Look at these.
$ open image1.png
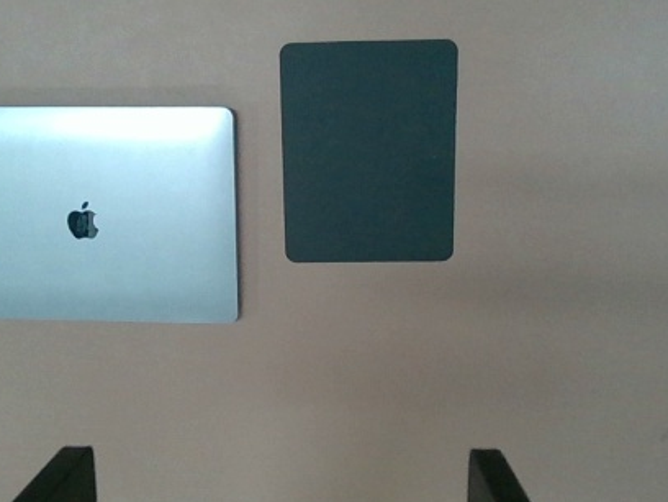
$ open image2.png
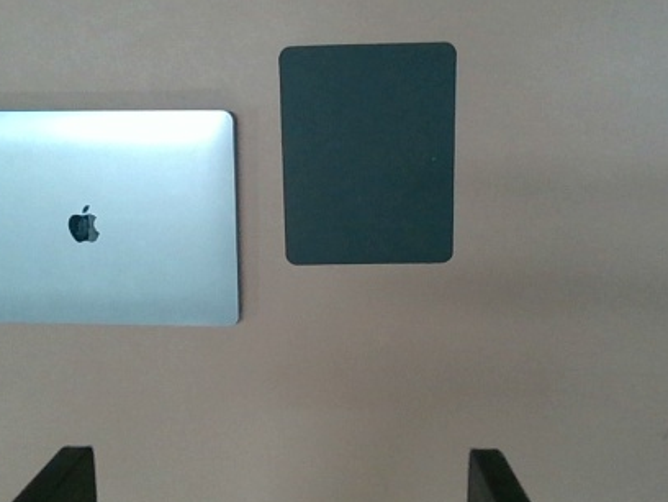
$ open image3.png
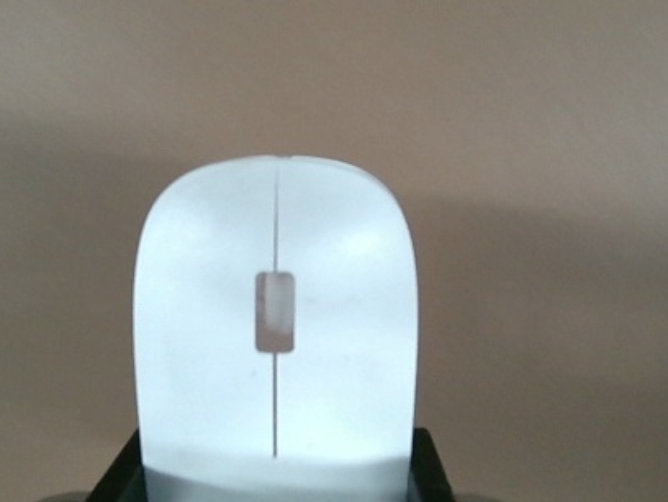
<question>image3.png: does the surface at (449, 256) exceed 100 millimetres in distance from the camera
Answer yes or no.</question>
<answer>yes</answer>
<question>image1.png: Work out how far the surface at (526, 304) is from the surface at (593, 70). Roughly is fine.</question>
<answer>231 millimetres</answer>
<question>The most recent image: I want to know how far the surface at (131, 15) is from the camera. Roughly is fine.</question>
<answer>225 millimetres</answer>
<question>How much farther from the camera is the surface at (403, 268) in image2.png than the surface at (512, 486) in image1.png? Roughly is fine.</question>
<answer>497 millimetres</answer>
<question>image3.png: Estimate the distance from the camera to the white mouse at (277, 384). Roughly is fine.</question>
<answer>124 millimetres</answer>
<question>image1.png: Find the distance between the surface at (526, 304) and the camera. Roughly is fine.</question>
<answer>636 millimetres</answer>
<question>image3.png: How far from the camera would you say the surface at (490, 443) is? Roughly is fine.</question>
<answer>251 millimetres</answer>
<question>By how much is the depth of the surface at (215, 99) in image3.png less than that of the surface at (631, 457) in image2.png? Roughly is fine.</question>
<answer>444 millimetres</answer>
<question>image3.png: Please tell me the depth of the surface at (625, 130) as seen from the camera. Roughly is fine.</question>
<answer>232 millimetres</answer>
